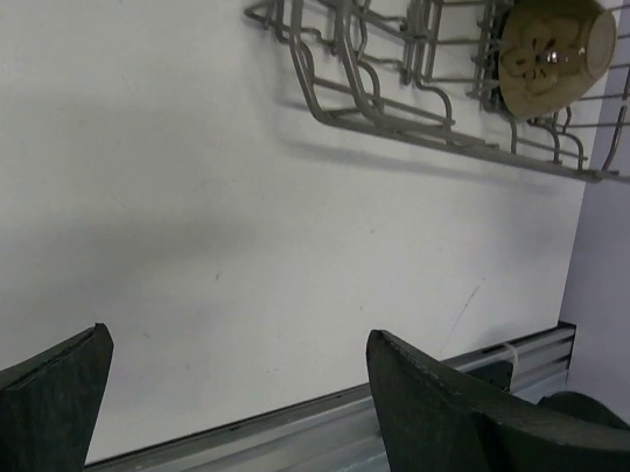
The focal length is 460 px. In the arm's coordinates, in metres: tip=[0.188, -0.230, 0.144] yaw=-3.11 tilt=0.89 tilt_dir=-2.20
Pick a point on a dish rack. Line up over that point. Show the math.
Dish rack: at (354, 26)
Where the gripper would land: (102, 270)
Gap right in the image ≈ 0.181 m
Gap up in the image ≈ 0.156 m
Image right, in the arm's axes = (cos(yaw), sin(yaw)) = (cos(-3.11), sin(-3.11)) = (-1.000, -0.032)
Image up, in the arm's axes = (-sin(yaw), cos(yaw)) = (0.032, -1.000)
Move = gap right · image right + gap up · image up = 0.181 · (-1.000, -0.032) + 0.156 · (0.032, -1.000) = (-0.176, -0.162) m
Goal = tip + move = (0.188, -0.230) + (-0.176, -0.162) = (0.012, -0.392) m
Length of the move = √((-0.176)² + (-0.162)²) = 0.239 m
Lined up before moving (within 0.02 m)? 0.239 ≥ 0.02, so no
